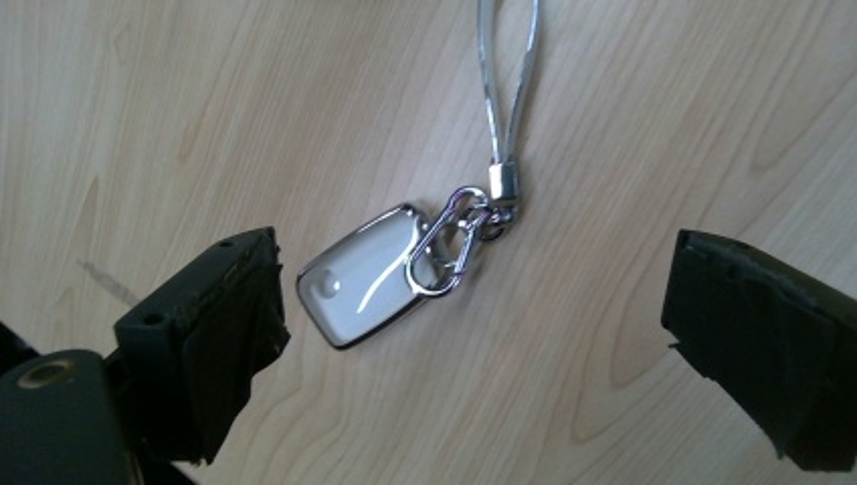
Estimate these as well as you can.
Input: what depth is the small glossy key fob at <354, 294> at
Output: Its depth is about 7.2 inches.
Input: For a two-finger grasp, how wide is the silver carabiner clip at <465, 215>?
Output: Best guess: 0.8 inches.
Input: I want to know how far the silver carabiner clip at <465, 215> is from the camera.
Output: 6.6 inches, roughly.
